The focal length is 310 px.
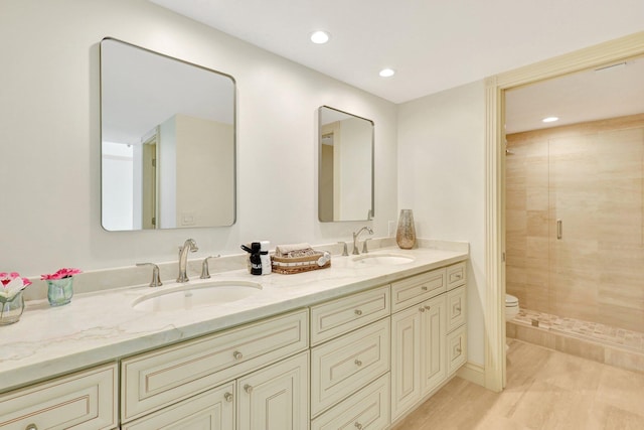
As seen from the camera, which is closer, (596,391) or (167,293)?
(167,293)

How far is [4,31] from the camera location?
1.12m

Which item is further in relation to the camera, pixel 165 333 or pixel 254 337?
pixel 254 337

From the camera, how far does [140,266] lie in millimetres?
1378

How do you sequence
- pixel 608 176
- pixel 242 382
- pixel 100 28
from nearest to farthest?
pixel 242 382 < pixel 100 28 < pixel 608 176

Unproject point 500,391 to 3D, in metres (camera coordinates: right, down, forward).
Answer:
(1.25, 1.24, 2.19)

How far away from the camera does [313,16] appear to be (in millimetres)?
1552

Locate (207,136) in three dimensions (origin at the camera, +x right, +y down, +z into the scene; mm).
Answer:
(-592, -407, 1615)

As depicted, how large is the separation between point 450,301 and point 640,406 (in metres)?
1.34

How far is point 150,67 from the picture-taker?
1439 millimetres

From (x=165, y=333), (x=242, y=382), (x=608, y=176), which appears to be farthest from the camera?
(x=608, y=176)

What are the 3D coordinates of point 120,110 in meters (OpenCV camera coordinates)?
(-0.88, -0.45, 1.35)

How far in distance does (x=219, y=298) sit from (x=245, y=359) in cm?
45

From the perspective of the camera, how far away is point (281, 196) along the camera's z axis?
75.6 inches

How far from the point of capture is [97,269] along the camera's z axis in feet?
4.24

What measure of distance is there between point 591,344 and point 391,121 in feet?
8.42

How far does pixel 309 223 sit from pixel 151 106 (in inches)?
43.4

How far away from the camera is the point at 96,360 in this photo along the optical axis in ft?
2.58

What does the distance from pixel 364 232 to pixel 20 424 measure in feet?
6.86

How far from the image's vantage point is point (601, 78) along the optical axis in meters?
2.25

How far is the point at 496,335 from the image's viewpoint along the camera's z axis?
2.22 metres

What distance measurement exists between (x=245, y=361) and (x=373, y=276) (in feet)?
2.41

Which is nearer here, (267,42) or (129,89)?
(129,89)
